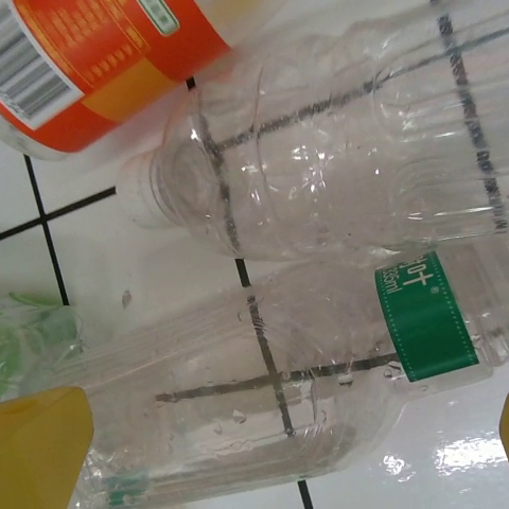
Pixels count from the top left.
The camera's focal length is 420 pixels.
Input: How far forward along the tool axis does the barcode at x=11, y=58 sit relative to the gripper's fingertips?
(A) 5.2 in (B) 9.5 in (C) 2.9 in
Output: C
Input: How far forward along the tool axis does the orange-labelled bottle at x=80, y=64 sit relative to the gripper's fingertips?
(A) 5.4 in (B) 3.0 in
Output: B
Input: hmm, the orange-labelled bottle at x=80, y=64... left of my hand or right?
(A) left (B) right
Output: A
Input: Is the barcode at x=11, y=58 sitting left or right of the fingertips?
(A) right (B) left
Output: B
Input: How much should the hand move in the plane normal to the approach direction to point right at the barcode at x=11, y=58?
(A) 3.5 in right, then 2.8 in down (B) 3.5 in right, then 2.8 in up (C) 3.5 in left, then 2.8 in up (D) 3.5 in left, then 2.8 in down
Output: C
